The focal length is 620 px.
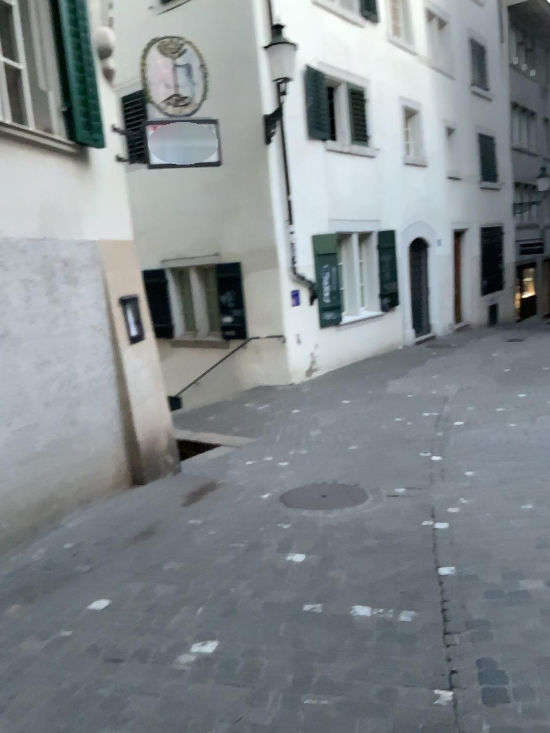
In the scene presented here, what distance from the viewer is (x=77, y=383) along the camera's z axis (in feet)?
15.9

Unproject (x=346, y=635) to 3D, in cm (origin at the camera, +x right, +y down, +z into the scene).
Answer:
(32, 122, 270)

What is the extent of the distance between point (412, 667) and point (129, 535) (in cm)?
225

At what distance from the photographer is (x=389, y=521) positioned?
420 cm

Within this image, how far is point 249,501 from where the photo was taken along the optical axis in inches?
189

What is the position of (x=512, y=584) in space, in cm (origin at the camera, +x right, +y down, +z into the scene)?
(122, 115, 314)

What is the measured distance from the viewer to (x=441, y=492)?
4.72 m

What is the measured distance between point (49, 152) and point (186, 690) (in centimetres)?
381

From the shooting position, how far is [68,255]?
481 cm

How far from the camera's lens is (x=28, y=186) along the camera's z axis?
4277 mm

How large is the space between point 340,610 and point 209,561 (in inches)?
37.9

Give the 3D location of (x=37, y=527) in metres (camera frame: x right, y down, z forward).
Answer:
(-1.61, 1.15, 4.19)

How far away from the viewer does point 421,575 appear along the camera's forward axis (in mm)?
3318

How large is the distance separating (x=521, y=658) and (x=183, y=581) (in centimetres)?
172

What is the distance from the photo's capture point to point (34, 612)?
3.01 metres

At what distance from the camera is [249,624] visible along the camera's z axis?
2.82 m
